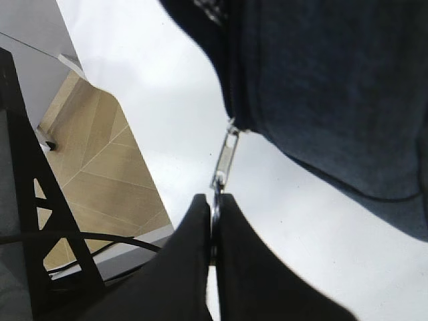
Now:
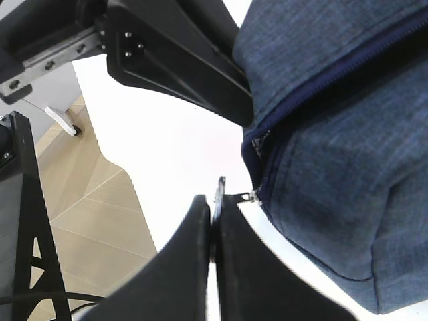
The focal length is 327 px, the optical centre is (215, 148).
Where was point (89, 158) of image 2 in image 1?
[109, 103]
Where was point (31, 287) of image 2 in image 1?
[40, 228]
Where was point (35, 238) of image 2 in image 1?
[35, 179]
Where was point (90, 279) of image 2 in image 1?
[127, 218]
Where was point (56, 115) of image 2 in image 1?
[71, 63]
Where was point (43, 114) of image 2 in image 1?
[56, 61]
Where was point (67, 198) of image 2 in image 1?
[95, 145]
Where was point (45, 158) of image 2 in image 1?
[67, 109]
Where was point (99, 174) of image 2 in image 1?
[121, 118]
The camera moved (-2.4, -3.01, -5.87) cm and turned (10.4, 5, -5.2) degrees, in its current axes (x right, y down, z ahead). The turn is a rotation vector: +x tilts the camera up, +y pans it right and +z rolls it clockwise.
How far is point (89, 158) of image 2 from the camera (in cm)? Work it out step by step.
In image 1: (109, 103)
Lens distortion: small
Without the rotation = (109, 103) rotated by (-10.4, -5, 5.2) degrees = (80, 151)
Disparity in x = 80 − 89 = -9 px, too small to triangulate
Depth ≈ 169.2 cm
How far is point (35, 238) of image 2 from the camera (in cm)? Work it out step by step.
In image 1: (35, 179)
Lens distortion: small
Without the rotation = (35, 179) rotated by (-10.4, -5, 5.2) degrees = (-16, 225)
Disparity in x = -16 − 35 = -51 px
Pixels from centre = -16 − 215 = -231 px
Depth = (focal length × move right − pixels from centre × move ahead) ÷ disparity = (327 × (-2.4) − (-231) × (-5.87)) ÷ (-51) = (-784.8 − 1355.97) ÷ (-51) = -2140.77 ÷ (-51) = 42.0 cm
